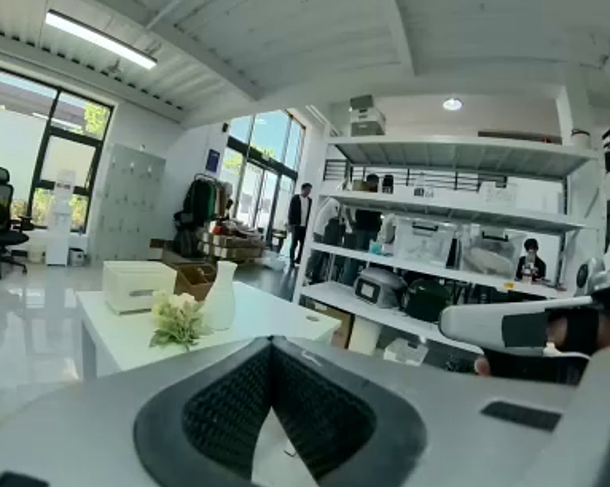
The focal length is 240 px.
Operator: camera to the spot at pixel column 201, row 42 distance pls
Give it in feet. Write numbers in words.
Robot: Six feet
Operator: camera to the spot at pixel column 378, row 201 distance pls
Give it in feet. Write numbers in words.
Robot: Six feet
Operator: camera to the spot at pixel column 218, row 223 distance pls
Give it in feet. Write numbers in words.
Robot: Thirteen feet
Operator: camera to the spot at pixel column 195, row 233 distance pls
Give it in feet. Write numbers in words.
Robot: Twelve feet
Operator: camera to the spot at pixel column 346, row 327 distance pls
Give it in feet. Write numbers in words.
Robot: Six feet
